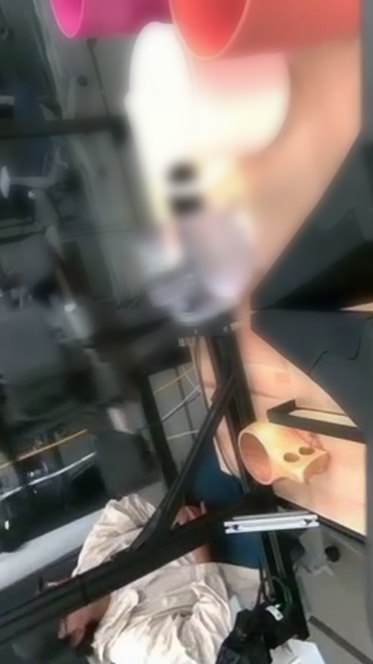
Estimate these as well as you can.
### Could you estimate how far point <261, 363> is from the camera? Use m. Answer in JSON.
{"result_m": 0.721}

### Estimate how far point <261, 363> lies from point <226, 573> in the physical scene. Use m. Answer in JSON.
{"result_m": 1.080}

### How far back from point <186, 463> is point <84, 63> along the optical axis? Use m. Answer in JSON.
{"result_m": 2.590}

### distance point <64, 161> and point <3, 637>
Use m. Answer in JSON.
{"result_m": 3.701}

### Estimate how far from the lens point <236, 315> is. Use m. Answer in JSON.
{"result_m": 0.748}

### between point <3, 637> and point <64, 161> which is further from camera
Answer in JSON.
{"result": "point <64, 161>"}

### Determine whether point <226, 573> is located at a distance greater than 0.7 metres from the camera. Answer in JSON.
{"result": true}

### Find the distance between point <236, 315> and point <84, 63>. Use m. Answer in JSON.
{"result_m": 3.331}

